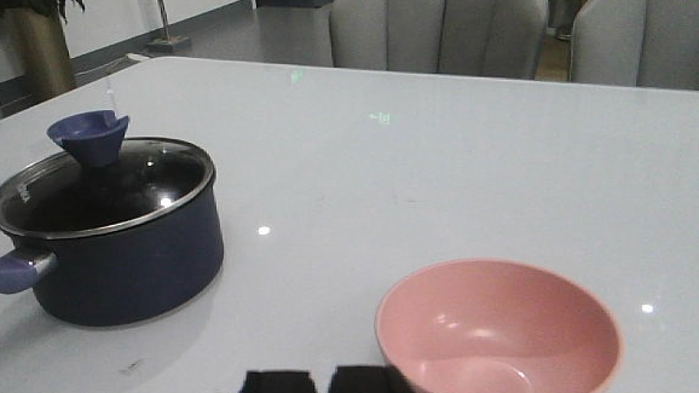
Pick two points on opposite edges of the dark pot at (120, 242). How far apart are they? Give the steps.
True size ≈ 14.5 cm
Edge pixels: (60, 153), (79, 323)
Size in the image = √((79 - 60)² + (323 - 153)²) = 171 px
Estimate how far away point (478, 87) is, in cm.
89.8
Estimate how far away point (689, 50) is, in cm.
112.2
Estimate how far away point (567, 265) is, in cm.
49.3
